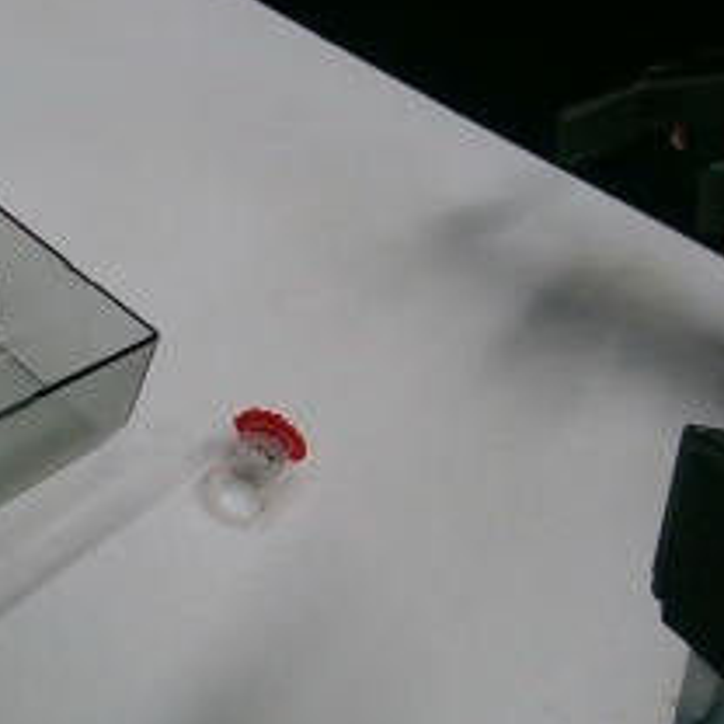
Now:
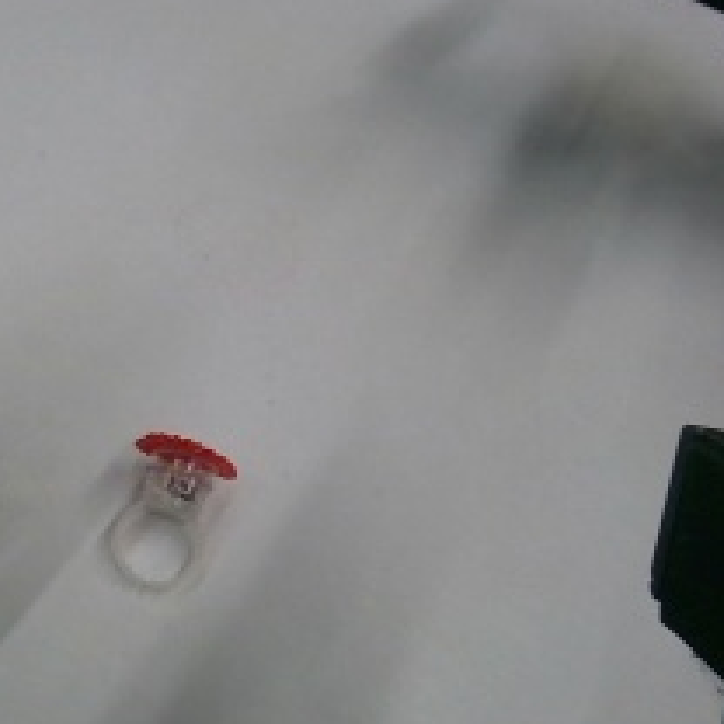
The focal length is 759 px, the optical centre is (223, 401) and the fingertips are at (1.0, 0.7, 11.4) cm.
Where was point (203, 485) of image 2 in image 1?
[281, 457]
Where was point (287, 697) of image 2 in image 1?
[327, 620]
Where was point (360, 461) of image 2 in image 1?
[397, 477]
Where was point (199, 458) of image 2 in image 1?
[283, 434]
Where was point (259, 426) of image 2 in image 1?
[322, 436]
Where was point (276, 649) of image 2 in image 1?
[322, 585]
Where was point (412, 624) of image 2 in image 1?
[429, 594]
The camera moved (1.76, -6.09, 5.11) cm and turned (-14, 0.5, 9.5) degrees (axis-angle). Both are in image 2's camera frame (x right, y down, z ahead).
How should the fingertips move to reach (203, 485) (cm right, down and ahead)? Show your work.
In image 1: (281, 457)
Lens distortion: small
With the camera's turn undone = (281, 457) rotated by (14, -0.5, -9.5) degrees = (268, 261)
Parallax in y = 261 − 485 = -224 px
Pixels from centre = 261 − 401 = -140 px
Depth = (focal length × move down − pixels from centre × move ahead) / parallax = (759 × (-6.09) − (-140) × 5.11) / (-224) = (-4622.31 − (-715.4)) / (-224) = -3906.91 / (-224) = 17.4 cm
Right of the camera = (x − centre x) × depth / focal length = (203 − 223) × 17.4 / 759 = -0.5 cm
Down from the camera = (y − centre y) × depth / focal length = (485 − 401) × 17.4 / 759 = 1.9 cm
From the fingertips = (right, down, depth) − fingertips = (-0.5, 1.9, 17.4) − (1.0, 0.7, 11.4) = (-1.5, 1.2, 6.0) cm
Would closing now pinch that exact spot? no
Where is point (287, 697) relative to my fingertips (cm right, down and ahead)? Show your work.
In image 1: (327, 620)
Lens distortion: small
With the camera's turn undone = (327, 620) rotated by (14, -0.5, -9.5) degrees = (335, 411)
Parallax in y = 411 − 697 = -286 px
Pixels from centre = 411 − 401 = 10 px
Depth = (focal length × move down − pixels from centre × move ahead) / parallax = (759 × (-6.09) − 10 × 5.11) / (-286) = (-4622.31 − 51.1) / (-286) = -4673.41 / (-286) = 16.3 cm
Right of the camera = (x − centre x) × depth / focal length = (287 − 223) × 16.3 / 759 = 1.4 cm
Down from the camera = (y − centre y) × depth / focal length = (697 − 401) × 16.3 / 759 = 6.4 cm
From the fingertips = (right, down, depth) − fingertips = (1.4, 6.4, 16.3) − (1.0, 0.7, 11.4) = (0.4, 5.7, 4.9) cm
Would closing now pinch that exact spot? no
